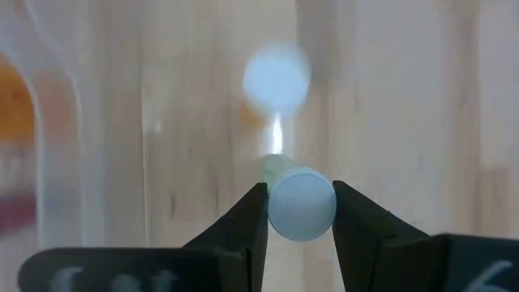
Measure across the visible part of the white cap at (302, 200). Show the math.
Real size ≈ 2.6 cm
Opposite edges: (302, 168), (302, 241)
Size in the image = 241 - 168 = 73 px
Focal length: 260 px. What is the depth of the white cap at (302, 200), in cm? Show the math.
Distance from the camera = focal length * real size / size in the image = 260 * 2.6 / 73 = 9.3 cm
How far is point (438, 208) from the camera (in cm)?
18.6
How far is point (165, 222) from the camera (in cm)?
16.2
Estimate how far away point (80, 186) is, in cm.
15.5
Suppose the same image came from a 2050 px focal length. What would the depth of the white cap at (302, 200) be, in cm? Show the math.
Distance from the camera = focal length * real size / size in the image = 2050 * 2.6 / 73 = 73.0 cm
